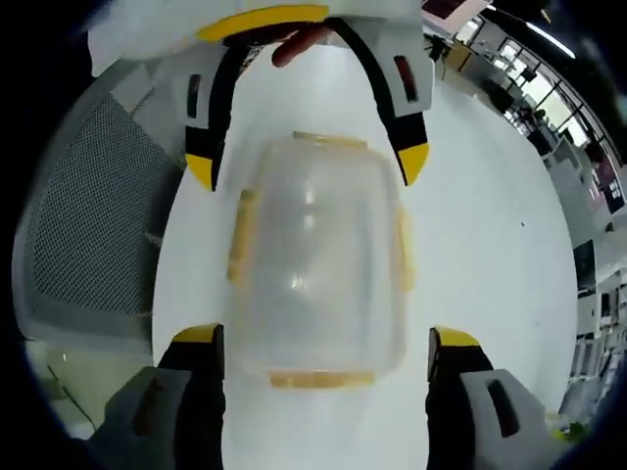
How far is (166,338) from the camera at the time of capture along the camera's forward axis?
15.0cm

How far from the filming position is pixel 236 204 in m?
0.21

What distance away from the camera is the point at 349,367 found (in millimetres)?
169

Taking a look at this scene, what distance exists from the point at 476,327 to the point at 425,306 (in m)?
0.10

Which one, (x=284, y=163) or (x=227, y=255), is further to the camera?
(x=284, y=163)

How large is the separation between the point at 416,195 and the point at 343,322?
180mm

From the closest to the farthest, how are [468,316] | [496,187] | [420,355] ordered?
[420,355] → [468,316] → [496,187]

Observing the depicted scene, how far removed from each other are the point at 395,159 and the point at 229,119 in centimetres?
22.6

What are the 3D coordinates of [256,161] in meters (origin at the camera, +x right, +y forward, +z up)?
(-0.077, 0.227, 0.092)

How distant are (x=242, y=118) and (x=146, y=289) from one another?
0.26 metres

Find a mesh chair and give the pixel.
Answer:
(88, 225)

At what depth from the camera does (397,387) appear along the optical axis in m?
0.17

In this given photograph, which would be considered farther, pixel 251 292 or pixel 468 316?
pixel 468 316

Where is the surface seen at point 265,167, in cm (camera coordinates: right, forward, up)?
(-6.5, 22.5, 8.2)

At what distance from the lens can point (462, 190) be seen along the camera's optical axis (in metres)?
0.27

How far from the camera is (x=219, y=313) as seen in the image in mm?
169

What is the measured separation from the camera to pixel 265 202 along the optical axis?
0.692 ft

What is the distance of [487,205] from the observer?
0.27 meters
